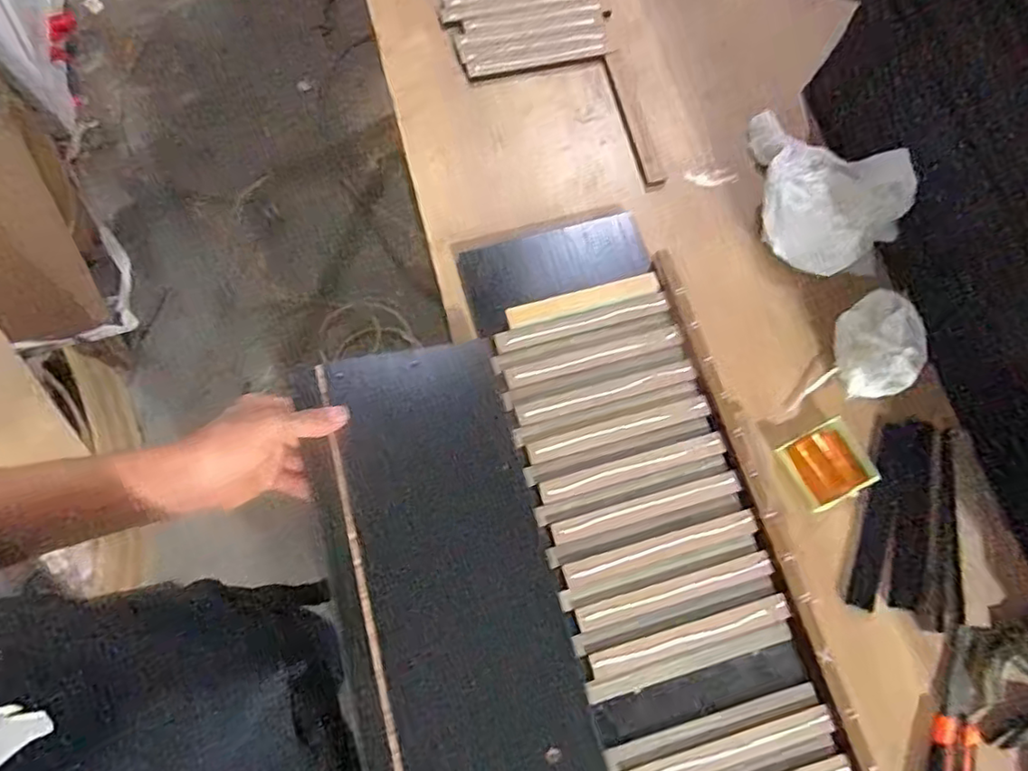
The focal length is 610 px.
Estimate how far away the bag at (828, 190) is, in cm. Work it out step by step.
Edges: (763, 192), (917, 192)
Actual size ~ 15.6 cm
Size in the image = 917 - 763 = 154 px
Depth = focal length * actual size / size in the image = 610 * 15.6 / 154 = 61.8 cm
